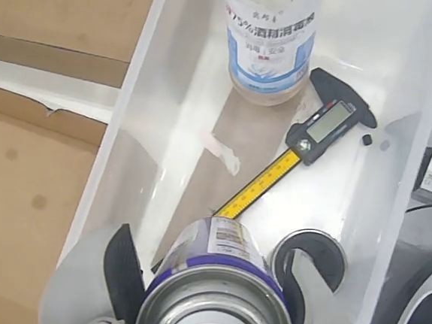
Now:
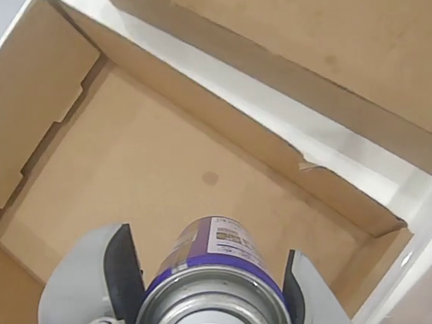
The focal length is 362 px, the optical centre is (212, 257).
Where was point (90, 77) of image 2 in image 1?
out of view
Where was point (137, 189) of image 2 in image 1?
out of view
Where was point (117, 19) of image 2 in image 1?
out of view
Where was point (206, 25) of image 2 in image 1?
out of view
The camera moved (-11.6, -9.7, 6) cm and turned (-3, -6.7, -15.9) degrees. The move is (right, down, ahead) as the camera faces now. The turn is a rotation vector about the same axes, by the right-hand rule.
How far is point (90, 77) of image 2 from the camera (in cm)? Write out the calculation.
Match in image 1: out of view, so can't triangulate
Depth: about 32.6 cm
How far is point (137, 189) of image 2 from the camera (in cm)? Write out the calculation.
Match in image 1: out of view, so can't triangulate
Depth: about 31.1 cm
